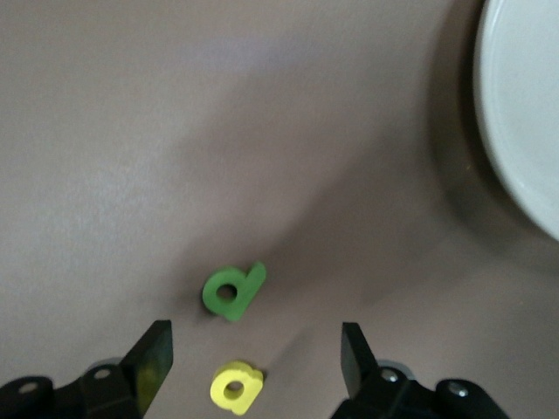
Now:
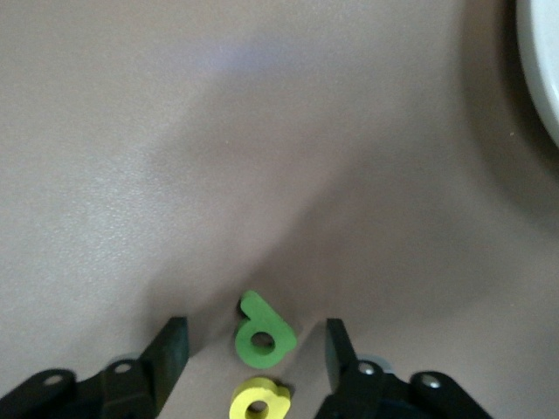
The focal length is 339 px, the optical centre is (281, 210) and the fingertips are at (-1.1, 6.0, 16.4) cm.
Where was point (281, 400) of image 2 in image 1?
[255, 381]
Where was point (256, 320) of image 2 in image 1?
[245, 304]
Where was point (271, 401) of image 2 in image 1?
[246, 382]
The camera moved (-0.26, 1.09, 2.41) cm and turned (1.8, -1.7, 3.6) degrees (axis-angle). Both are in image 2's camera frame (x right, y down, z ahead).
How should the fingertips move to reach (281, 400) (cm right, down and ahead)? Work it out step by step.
Same point in image 1: (255, 381)
Lens distortion: small
With the camera's turn undone = (255, 381) rotated by (-1.8, 1.7, -3.6) degrees = (276, 395)
Shift in x = 276 - 281 = -5 px, too small to triangulate
Depth by eye ≈ 15.4 cm
Right of the camera = (x - centre x) · depth / focal length = (281 - 281) · 15.4 / 339 = 0.0 cm
Down from the camera = (y - centre y) · depth / focal length = (400 - 210) · 15.4 / 339 = 8.6 cm
Offset = (right, down, depth) - fingertips = (0.0, 8.6, 15.4) - (-1.1, 6.0, 16.4) = (1.1, 2.6, -1.0) cm
Is that point where the fingertips would close? no
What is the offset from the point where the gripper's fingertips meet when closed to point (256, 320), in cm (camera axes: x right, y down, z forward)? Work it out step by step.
Same point in image 1: (245, 304)
Lens distortion: small
With the camera's turn undone = (245, 304) rotated by (-1.8, 1.7, -3.6) degrees = (261, 317)
Shift in x = 261 - 256 = 5 px, too small to triangulate
Depth by eye ≈ 14.8 cm
Right of the camera = (x - centre x) · depth / focal length = (256 - 281) · 14.8 / 339 = -1.1 cm
Down from the camera = (y - centre y) · depth / focal length = (320 - 210) · 14.8 / 339 = 4.8 cm
Offset = (right, down, depth) - fingertips = (-1.1, 4.8, 14.8) - (-1.1, 6.0, 16.4) = (0.0, -1.2, -1.6) cm
Is that point where the fingertips would close? maybe
